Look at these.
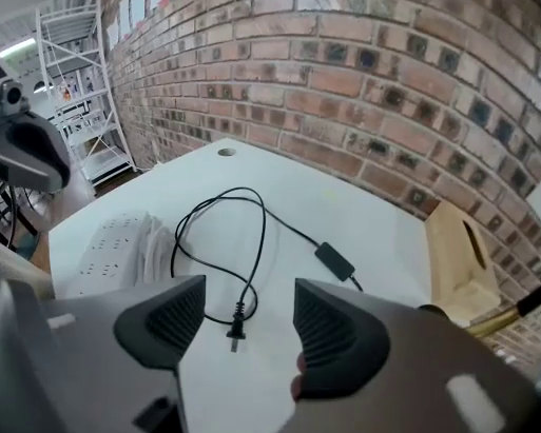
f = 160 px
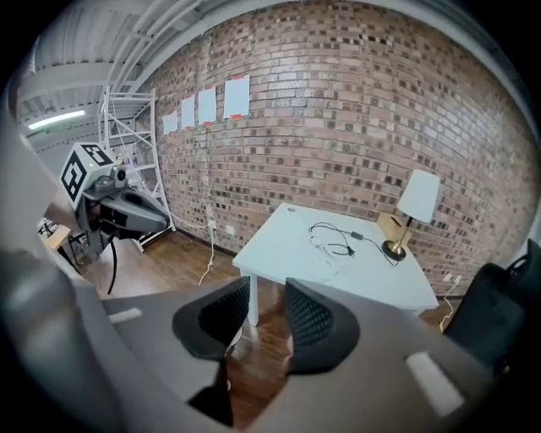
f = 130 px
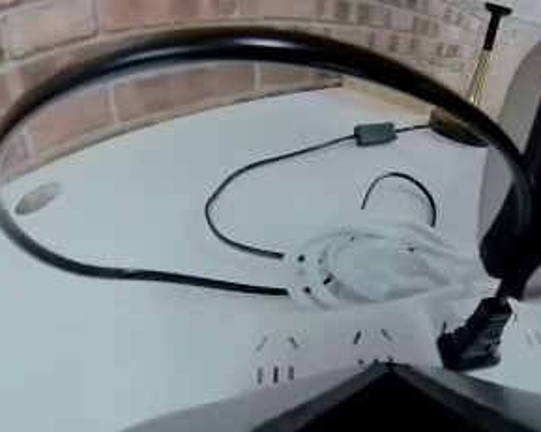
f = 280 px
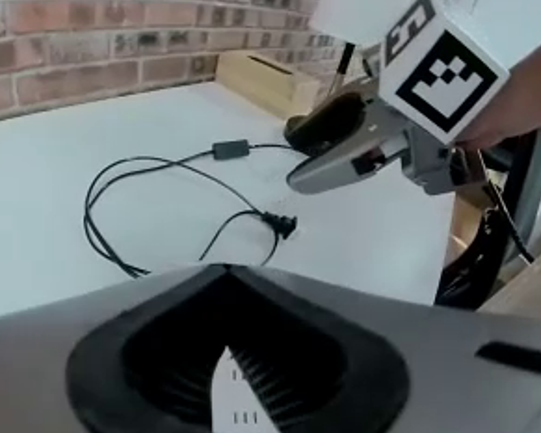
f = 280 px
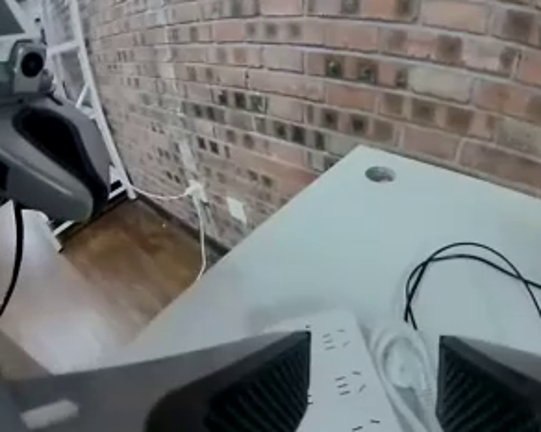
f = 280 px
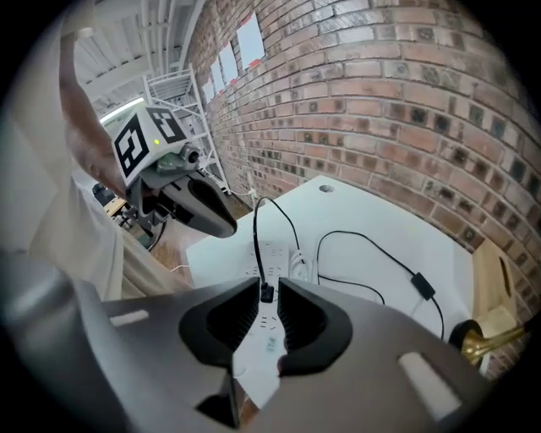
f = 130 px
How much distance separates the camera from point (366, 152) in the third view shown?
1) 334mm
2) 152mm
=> 1)
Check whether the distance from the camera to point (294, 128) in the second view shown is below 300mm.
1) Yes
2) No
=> 2)
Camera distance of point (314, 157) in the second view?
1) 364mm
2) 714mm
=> 2)
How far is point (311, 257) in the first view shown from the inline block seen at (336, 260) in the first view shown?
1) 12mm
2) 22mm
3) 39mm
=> 3)
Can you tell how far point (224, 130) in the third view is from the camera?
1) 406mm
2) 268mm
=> 1)
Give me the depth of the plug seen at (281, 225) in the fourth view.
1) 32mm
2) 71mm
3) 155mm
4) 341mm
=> 4)
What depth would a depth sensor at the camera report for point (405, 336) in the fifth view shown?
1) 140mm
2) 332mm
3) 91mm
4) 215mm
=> 4)
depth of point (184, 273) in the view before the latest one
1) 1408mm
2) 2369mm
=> 1)
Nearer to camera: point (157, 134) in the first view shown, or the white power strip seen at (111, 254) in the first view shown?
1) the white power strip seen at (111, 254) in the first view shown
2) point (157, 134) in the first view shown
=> 1)
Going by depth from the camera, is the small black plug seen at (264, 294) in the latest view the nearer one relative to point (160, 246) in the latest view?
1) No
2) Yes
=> 2)
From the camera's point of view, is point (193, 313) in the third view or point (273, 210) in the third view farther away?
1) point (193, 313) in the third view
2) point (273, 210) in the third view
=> 2)
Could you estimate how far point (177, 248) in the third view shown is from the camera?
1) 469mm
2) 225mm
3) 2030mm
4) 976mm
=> 2)
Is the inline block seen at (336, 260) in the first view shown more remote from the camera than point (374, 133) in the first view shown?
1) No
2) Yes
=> 1)
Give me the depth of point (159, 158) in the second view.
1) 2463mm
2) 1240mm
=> 2)
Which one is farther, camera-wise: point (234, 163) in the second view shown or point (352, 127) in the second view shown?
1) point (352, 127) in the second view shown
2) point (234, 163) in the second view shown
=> 2)
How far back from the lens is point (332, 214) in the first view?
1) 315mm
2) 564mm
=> 1)
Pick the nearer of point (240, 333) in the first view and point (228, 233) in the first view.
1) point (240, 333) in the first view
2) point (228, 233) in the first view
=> 1)
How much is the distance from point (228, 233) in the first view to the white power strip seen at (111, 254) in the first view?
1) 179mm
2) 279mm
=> 1)
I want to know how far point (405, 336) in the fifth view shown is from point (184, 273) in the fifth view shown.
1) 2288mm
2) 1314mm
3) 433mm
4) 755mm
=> 2)
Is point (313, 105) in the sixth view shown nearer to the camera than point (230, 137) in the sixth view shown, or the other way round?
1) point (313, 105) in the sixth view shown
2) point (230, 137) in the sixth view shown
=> 1)
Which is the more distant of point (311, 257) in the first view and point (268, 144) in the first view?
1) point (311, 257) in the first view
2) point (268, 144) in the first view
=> 2)
